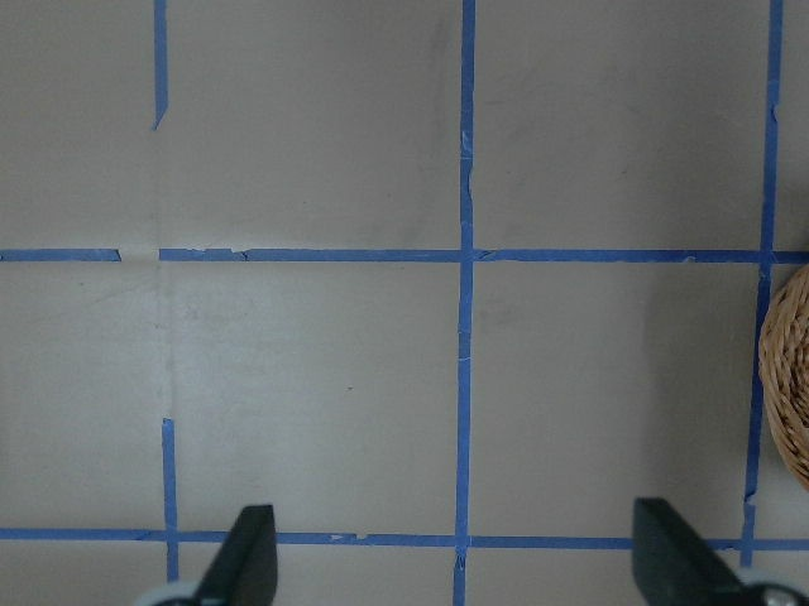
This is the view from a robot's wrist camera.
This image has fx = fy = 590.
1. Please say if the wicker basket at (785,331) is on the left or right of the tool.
right
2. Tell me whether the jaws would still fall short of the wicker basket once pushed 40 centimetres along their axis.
nope
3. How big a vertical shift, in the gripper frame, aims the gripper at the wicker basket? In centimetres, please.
1.5 up
